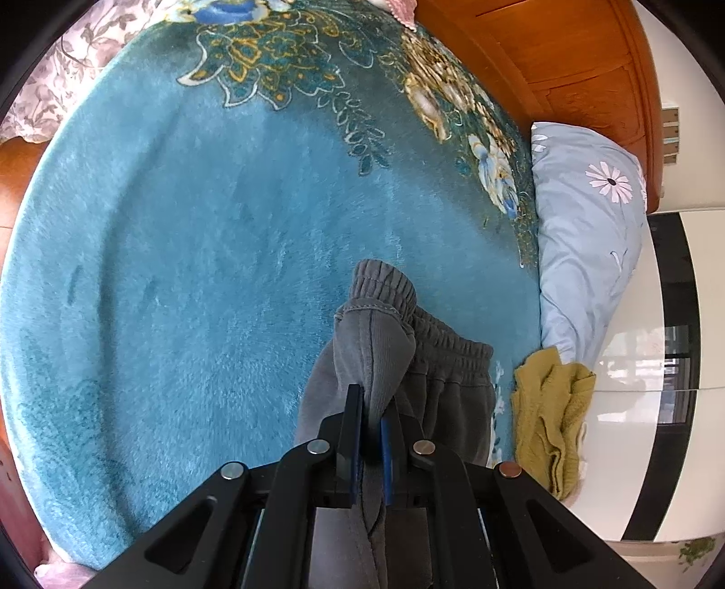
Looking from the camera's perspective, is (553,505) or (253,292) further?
(253,292)

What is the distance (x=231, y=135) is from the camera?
0.136m

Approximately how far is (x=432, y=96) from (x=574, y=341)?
21.76 inches

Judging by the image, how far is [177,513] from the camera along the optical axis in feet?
0.137

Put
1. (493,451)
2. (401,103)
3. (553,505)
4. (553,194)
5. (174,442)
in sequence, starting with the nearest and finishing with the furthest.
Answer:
1. (553,505)
2. (174,442)
3. (401,103)
4. (493,451)
5. (553,194)

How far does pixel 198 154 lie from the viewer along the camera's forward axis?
12.4cm

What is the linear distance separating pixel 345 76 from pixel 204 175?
190 mm

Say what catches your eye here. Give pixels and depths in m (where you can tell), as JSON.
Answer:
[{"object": "olive-yellow knit", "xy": [551, 412], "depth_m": 0.397}, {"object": "teal floral blanket", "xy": [190, 254], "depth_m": 0.125}, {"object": "wooden headboard", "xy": [562, 54]}, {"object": "light blue pillow", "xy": [585, 235], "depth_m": 0.500}]

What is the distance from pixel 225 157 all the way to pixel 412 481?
0.618ft

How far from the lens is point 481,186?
14.82 inches

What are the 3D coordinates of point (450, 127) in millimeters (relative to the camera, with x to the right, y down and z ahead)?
(125, -283, 334)

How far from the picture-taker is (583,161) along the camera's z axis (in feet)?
1.645

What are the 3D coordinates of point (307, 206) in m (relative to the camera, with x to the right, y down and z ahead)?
(-0.040, -0.074, 0.176)

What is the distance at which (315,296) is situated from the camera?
0.582 ft

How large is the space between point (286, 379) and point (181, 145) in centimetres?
16.0

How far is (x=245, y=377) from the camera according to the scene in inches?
5.66

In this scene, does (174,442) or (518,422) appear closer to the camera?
(174,442)

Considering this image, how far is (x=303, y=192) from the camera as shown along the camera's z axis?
17.4 centimetres
